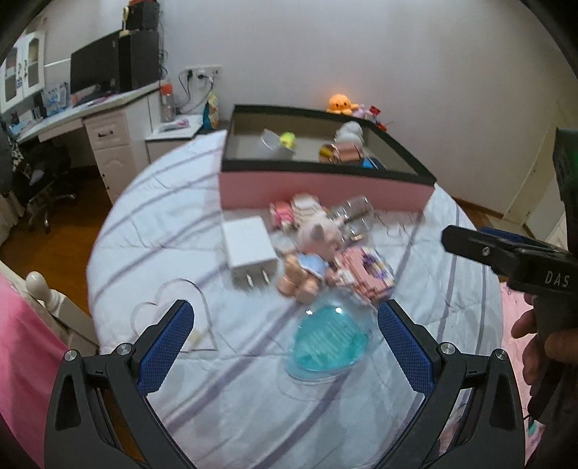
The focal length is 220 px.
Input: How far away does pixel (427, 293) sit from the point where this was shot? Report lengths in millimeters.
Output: 186
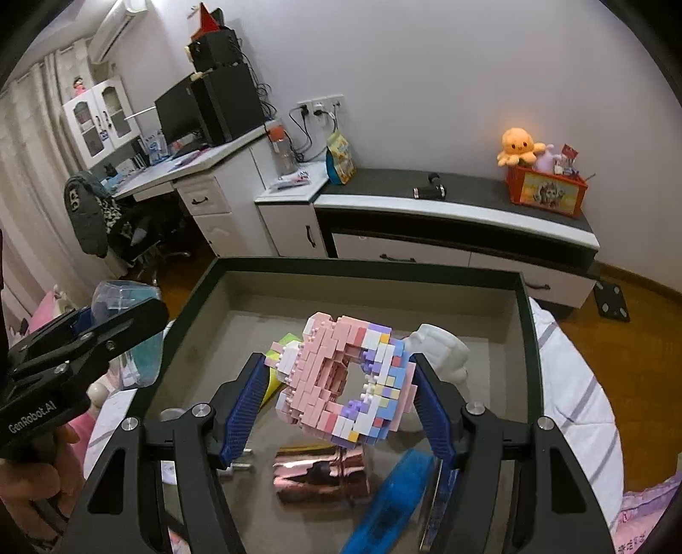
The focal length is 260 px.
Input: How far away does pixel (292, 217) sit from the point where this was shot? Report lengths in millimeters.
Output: 1125
